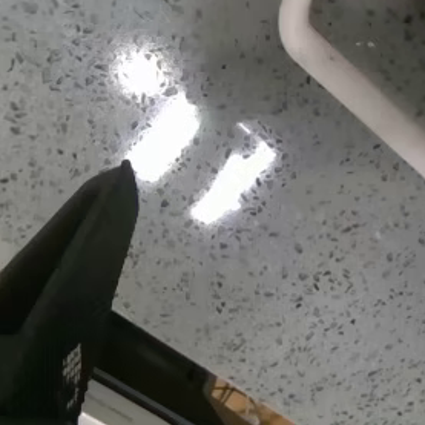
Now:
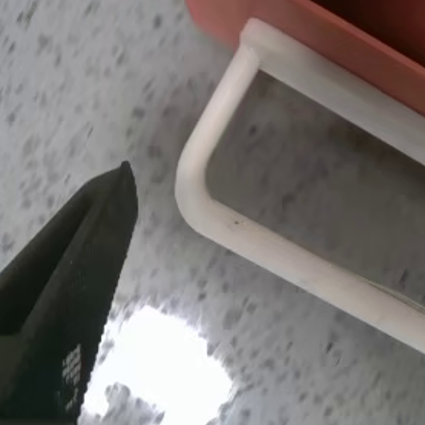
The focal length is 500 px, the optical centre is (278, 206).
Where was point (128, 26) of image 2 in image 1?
out of view
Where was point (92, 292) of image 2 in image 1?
on the gripper
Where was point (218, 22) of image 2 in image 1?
out of view
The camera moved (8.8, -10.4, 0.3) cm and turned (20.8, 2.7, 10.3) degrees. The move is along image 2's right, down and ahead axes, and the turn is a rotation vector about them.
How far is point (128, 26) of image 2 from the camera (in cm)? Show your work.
Match in image 1: out of view, so can't triangulate
Estimated depth ≈ 16.6 cm
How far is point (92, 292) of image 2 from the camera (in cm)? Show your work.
Match in image 1: it moves with the camera, so can't triangulate
Estimated depth ≈ 10.1 cm
